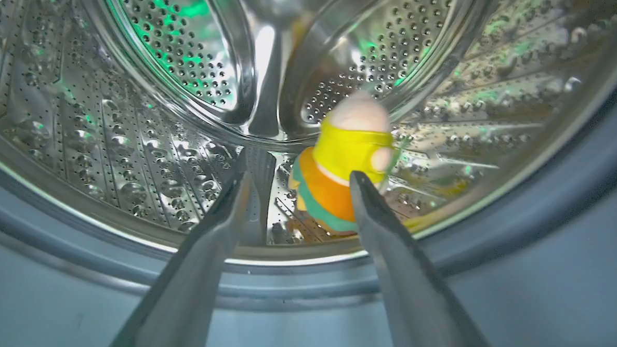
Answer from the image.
Seen from the camera, the spot at pixel (30,82) lies at a depth of 15.2cm.
The segment joining the spot at pixel (85,305) and the spot at pixel (56,290) has a length of 1.7cm.
Relative to the camera, the spot at pixel (56,290) sits at a depth of 13.2cm.
Of the spot at pixel (85,305) and the spot at pixel (56,162), the camera is closer to the spot at pixel (85,305).
The segment joining the spot at pixel (36,126) and the spot at pixel (56,162) has a length of 2.6cm.
Measured from the camera, the spot at pixel (36,126) is 15.4cm away.
The spot at pixel (244,316) has a depth from the camera of 16.6cm.
The camera sees the spot at pixel (30,270) at a depth of 12.7cm.
